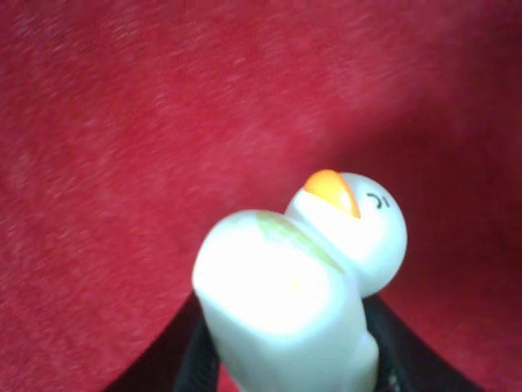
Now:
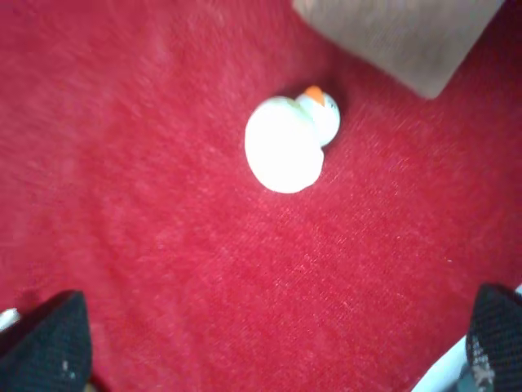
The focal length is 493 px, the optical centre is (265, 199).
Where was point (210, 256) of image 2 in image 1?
out of view
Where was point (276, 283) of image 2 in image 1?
out of view
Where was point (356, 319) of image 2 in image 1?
out of view
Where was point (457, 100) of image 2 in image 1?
out of view
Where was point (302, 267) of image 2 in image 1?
out of view
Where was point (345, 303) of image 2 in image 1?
out of view
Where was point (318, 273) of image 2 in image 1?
out of view
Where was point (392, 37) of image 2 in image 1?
out of view
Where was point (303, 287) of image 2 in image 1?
out of view
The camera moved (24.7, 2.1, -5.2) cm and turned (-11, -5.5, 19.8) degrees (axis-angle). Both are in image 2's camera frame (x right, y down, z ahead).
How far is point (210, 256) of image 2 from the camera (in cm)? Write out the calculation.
In image 1: out of view, so can't triangulate
Estimated depth ≈ 29.3 cm
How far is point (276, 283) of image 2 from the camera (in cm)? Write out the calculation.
In image 1: out of view, so can't triangulate
Estimated depth ≈ 30.3 cm
